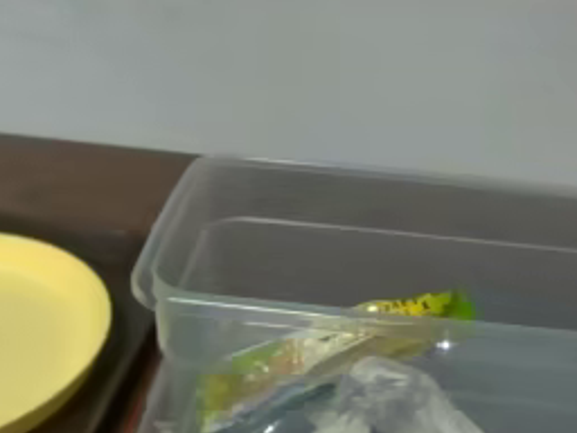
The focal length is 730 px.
**Question:** Point to the tub, then give the depth in centimeters.
**Answer:** (521, 213), 35.8 cm

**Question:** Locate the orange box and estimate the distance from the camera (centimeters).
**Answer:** not found

